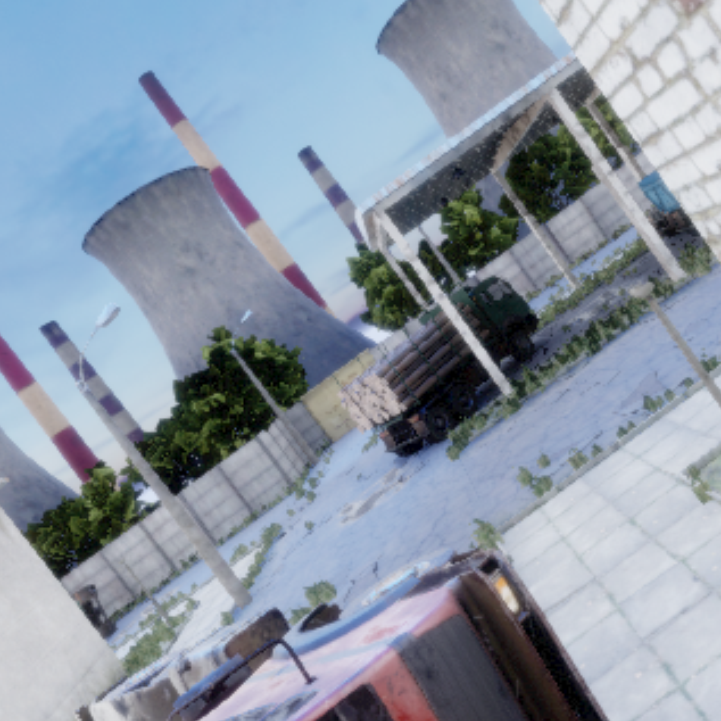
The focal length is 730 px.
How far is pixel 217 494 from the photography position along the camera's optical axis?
142 feet

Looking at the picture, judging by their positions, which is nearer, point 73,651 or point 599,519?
point 599,519

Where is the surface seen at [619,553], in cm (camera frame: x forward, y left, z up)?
(1048, -384, -284)

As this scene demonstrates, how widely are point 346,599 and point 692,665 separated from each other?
1099 centimetres

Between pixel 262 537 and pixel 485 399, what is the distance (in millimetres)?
12219

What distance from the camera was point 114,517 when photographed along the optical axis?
4460cm

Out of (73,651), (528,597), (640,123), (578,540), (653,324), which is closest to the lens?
(528,597)

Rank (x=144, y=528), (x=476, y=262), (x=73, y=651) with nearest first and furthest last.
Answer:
(x=73, y=651) < (x=144, y=528) < (x=476, y=262)

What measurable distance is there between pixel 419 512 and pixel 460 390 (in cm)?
818

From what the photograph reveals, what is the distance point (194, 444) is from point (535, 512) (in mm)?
33683

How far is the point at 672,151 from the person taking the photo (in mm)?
5743

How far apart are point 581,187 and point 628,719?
4738 centimetres

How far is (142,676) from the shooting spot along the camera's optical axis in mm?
10918

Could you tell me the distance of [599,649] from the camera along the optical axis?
28.8ft

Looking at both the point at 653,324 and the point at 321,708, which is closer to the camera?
the point at 321,708

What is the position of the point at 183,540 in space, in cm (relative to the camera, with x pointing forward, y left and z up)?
(4323, 1000, -1031)

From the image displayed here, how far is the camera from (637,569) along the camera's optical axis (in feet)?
32.0

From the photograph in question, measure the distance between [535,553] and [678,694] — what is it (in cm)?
530

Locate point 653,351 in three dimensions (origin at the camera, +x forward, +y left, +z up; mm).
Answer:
(18494, -7744, 239)

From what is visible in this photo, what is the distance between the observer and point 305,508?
33741 mm

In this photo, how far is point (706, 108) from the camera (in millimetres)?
4908

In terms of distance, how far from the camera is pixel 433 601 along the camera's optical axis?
17.0ft

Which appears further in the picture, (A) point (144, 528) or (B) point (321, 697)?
(A) point (144, 528)
